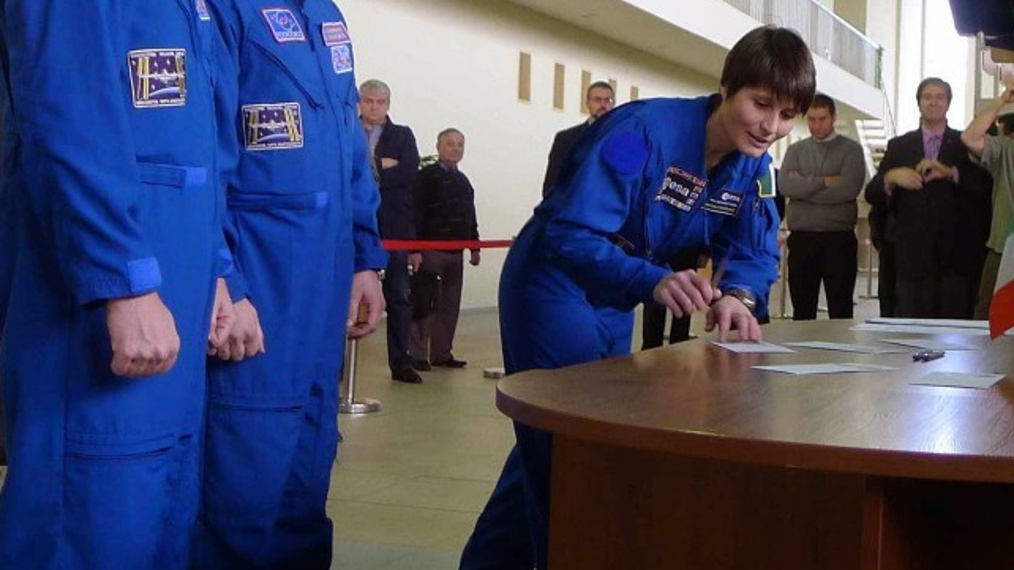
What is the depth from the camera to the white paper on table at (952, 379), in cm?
261.3
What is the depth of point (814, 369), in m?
2.693
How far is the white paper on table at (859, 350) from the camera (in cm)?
321.9
